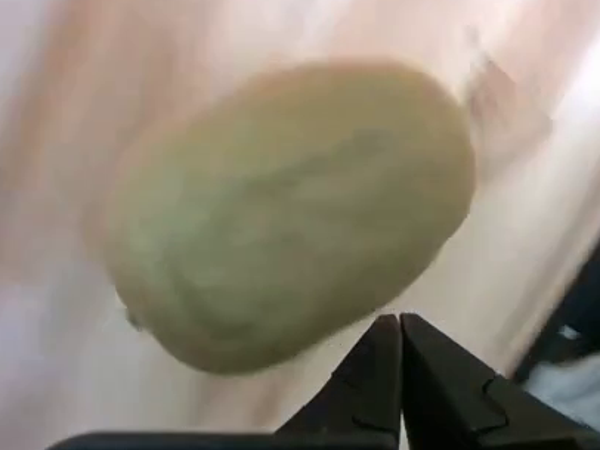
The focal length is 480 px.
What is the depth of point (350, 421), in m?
0.060
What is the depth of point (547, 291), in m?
0.192
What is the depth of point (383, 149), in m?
0.123
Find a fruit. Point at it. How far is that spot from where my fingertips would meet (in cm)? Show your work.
Where the fingertips would meet: pixel (400, 332), depth ≈ 11.0 cm
Fruit: pixel (287, 208), depth ≈ 11.6 cm
Forward = object depth - fingertip depth = 11.6 - 11.0 = 0.6 cm
Right of the fingertips ≈ -2.7 cm
Down from the fingertips ≈ -2.9 cm
Straight-line distance = sqrt(forward^2 + right^2 + down^2) = sqrt(0.6^2 + (-2.7)^2 + (-2.9)^2) = 4.0 cm
